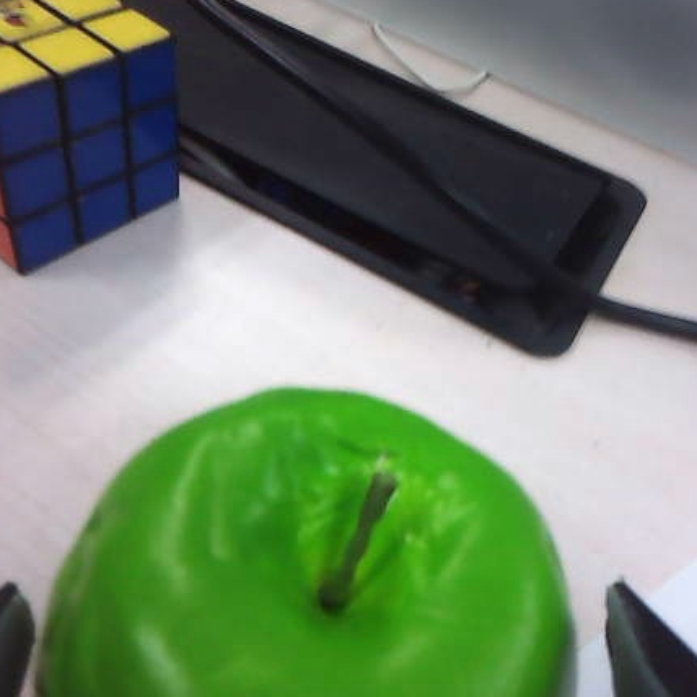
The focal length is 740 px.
To point right at the apple, I need to shift 0.0 in to the left and 0.1 in up.
Measured sideways from the fingers, the position of the flat black tray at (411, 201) is 0.6 in to the right.
Along the tool axis, the flat black tray sits beyond the tool tip by 6.8 in.
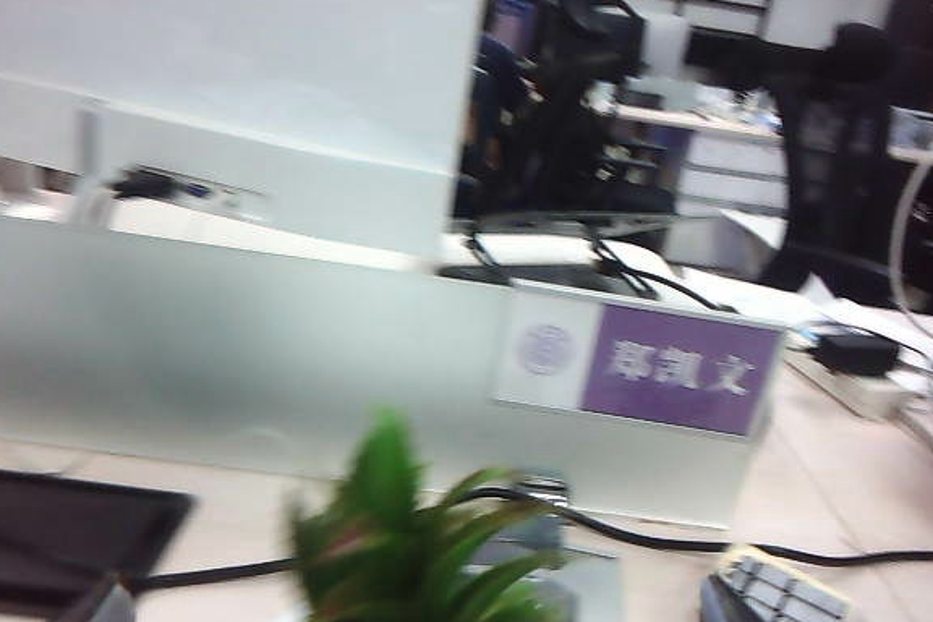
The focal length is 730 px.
Measured sideways from the fingers, the position of the crown at (399, 583) is 0.5 in to the left.
Along the tool axis, the crown at (399, 583) sits beyond the tool tip by 2.0 in.
